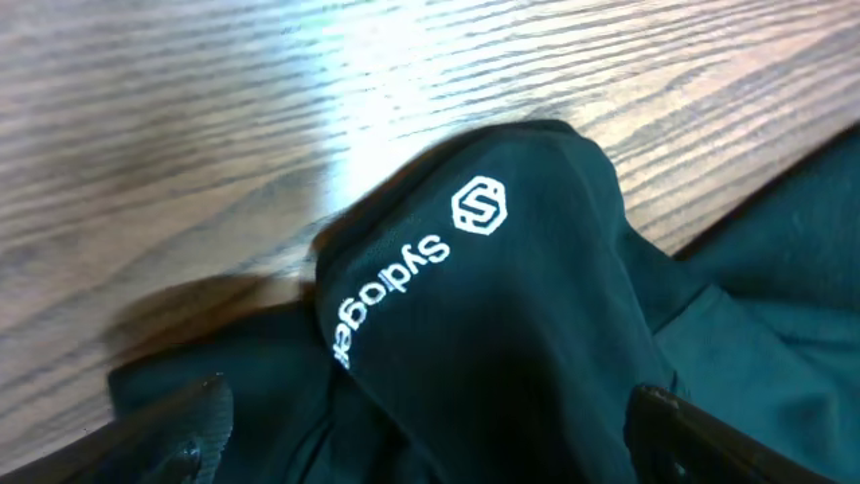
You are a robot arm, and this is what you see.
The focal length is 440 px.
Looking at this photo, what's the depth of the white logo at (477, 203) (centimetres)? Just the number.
13.7
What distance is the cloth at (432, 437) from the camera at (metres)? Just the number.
0.141
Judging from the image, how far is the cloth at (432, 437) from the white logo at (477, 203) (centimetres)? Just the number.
7.7
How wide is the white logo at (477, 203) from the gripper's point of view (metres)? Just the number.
0.017
